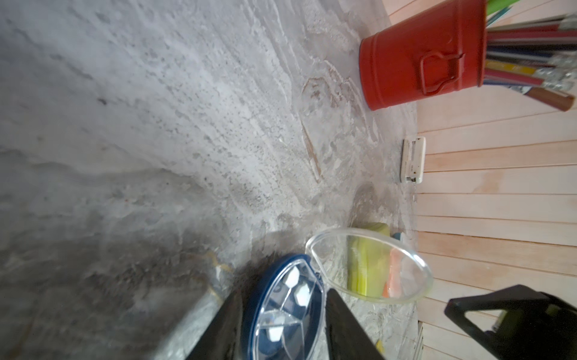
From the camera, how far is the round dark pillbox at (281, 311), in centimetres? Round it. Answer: 12 cm.
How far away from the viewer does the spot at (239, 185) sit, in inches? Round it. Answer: 5 in.
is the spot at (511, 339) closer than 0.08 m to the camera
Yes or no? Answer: No.
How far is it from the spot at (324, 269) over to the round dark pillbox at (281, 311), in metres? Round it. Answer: 0.07 m.
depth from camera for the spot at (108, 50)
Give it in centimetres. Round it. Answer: 7 cm.
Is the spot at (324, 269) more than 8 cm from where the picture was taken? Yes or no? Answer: Yes.
